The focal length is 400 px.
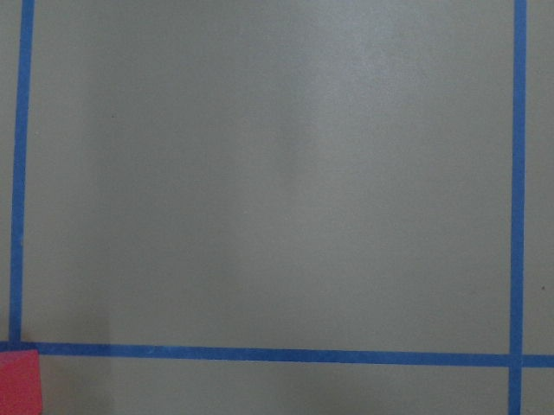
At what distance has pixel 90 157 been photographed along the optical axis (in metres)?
0.324

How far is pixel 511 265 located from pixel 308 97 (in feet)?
0.679

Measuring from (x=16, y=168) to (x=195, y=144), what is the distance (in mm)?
149

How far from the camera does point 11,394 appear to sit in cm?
28.6

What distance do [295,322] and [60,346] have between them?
0.626ft

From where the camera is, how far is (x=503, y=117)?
315 mm

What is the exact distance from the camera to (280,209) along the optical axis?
31.8 cm

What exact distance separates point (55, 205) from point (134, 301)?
101mm

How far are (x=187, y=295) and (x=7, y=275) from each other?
14.9 cm

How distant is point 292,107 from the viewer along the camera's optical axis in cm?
32.0

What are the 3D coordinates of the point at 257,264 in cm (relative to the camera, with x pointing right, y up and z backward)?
(-1.6, -4.7, -31.8)

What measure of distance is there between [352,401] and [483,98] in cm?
26.0

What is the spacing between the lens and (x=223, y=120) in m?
0.322

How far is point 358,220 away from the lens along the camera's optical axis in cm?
31.6

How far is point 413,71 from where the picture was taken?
0.318 metres

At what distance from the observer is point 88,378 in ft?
1.049

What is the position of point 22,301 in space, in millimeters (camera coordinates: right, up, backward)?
(-206, -77, -323)

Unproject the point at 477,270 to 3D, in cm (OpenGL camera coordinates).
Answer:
(15.7, -5.0, -31.2)
